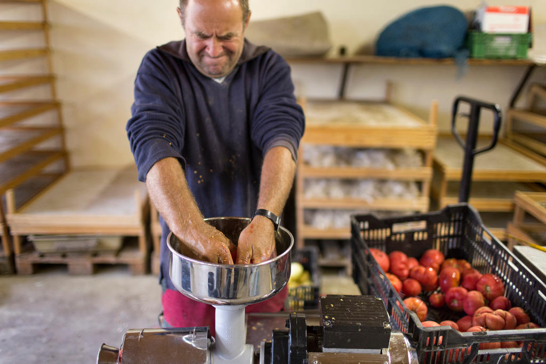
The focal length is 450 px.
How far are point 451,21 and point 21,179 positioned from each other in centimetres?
314

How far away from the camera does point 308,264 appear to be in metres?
2.78

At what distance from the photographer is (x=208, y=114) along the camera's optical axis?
157 centimetres

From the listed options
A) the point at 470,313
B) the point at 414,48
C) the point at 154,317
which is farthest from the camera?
the point at 414,48

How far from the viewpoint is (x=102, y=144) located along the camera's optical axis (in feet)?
12.2

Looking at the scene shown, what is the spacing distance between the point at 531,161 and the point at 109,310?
288cm

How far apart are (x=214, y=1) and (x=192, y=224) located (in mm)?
669

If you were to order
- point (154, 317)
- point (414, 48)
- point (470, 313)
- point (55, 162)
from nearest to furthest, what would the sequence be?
point (470, 313) → point (154, 317) → point (414, 48) → point (55, 162)

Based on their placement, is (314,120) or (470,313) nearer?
(470,313)

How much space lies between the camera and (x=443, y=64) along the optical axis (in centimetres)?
354

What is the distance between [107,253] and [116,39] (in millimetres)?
1641

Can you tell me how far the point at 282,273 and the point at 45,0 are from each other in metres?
3.35

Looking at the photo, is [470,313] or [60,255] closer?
[470,313]

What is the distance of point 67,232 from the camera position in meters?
2.96

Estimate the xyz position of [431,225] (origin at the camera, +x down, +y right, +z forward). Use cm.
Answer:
(17, 61, 174)

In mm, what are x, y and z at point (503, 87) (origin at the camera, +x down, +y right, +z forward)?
(-759, 1843, 3605)

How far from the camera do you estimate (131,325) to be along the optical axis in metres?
2.57

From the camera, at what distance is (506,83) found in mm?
3600

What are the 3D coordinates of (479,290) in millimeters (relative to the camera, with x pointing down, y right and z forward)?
(358, 684, 1493)

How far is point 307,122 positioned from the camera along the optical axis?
2.84 m

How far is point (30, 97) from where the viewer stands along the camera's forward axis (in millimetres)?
3566

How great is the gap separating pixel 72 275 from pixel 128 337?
2.37m

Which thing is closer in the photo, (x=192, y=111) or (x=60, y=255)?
(x=192, y=111)
